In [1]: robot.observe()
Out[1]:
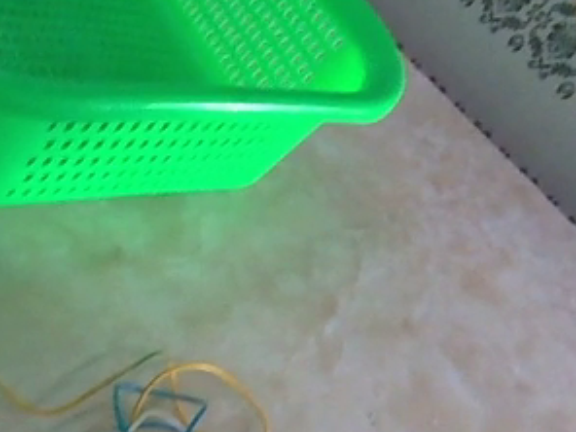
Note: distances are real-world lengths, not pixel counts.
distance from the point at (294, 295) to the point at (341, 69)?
120 mm
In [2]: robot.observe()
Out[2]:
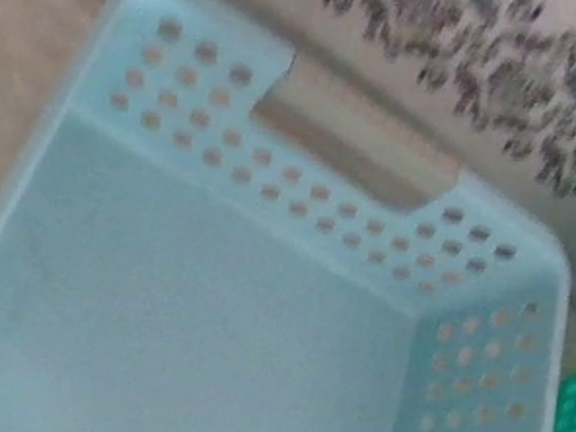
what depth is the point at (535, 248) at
316 mm
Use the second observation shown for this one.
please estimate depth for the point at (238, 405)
303 mm
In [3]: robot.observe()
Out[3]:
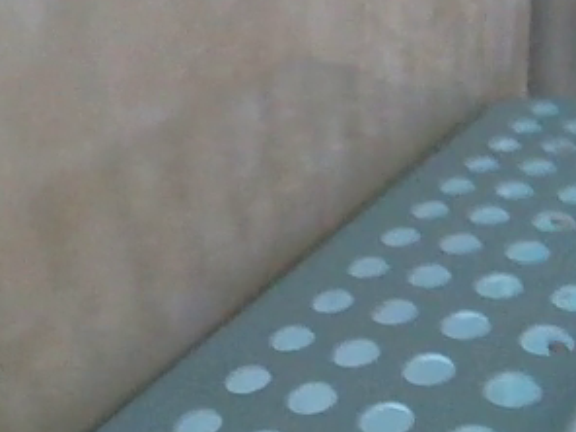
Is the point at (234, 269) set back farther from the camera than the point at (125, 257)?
Yes
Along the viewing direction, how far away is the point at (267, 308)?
169 mm
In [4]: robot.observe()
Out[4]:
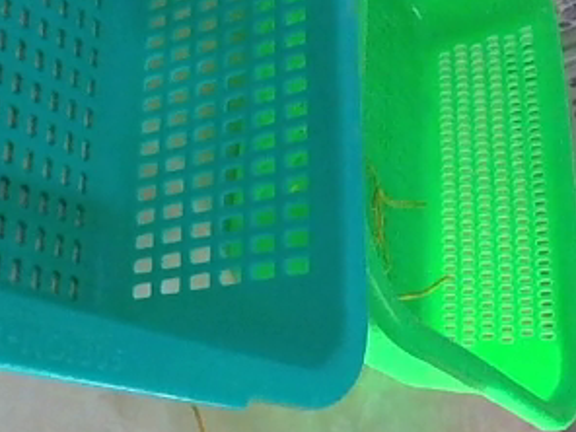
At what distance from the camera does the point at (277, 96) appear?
303 mm
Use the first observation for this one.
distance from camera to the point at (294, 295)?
392 mm
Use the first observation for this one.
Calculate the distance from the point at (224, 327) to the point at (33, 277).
90 mm
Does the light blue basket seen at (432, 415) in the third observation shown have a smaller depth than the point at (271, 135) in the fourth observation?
Yes
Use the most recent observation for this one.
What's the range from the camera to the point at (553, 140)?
543 mm
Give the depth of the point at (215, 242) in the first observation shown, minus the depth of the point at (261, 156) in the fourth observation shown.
92 mm
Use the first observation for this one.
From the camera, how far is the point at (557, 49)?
667 mm
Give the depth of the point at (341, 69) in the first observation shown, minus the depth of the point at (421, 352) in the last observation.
93 mm
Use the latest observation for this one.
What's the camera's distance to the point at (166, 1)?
349 mm
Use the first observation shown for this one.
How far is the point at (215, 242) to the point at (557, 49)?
410 mm
